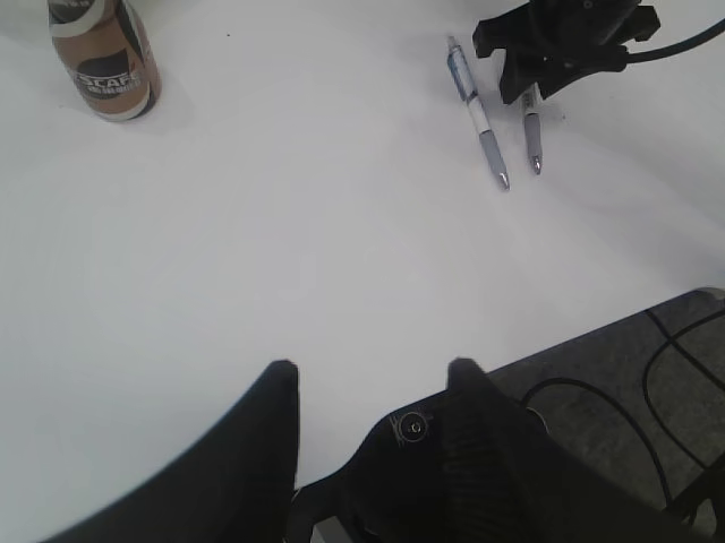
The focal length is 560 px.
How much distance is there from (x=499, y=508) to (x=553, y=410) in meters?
1.327

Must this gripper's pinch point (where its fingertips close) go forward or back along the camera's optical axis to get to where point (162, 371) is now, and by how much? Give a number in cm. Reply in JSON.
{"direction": "forward", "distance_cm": 26.9}

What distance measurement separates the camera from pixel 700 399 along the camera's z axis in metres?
1.373

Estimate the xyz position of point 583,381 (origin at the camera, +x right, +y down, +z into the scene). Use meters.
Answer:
(0.521, 0.304, 1.325)

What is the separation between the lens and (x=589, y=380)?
4.355 ft

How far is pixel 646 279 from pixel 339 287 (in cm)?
26.5

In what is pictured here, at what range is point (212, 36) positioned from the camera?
1.494 ft

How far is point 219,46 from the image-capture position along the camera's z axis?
45.4 cm

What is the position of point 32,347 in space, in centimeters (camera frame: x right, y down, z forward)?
(-22.2, 6.4, 37.8)

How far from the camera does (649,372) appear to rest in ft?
4.472

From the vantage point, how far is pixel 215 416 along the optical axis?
0.389 meters

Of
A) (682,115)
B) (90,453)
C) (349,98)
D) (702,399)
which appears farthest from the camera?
(702,399)

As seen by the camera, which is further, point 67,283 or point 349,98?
point 349,98

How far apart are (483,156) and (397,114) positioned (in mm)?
82

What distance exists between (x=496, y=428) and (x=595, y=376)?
54.23 inches

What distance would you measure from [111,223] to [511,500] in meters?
0.392

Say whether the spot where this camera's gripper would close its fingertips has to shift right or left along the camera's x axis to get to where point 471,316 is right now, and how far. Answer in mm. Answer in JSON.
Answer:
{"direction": "right", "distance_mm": 84}

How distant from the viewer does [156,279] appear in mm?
403

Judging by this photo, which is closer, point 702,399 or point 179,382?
point 179,382

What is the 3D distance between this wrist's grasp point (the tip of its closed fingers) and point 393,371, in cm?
30.6

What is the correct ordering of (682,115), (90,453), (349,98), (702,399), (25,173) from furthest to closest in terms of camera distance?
(702,399) → (682,115) → (349,98) → (25,173) → (90,453)

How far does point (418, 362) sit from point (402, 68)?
9.84 inches

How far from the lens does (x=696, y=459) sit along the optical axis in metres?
1.335

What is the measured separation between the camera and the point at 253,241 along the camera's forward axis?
42.3cm

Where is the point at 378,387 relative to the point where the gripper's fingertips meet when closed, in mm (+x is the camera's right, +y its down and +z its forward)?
(9, 68, 295)

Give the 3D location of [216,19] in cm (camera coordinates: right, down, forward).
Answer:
(-12.0, -19.1, 45.9)

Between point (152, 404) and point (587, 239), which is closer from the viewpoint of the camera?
point (152, 404)
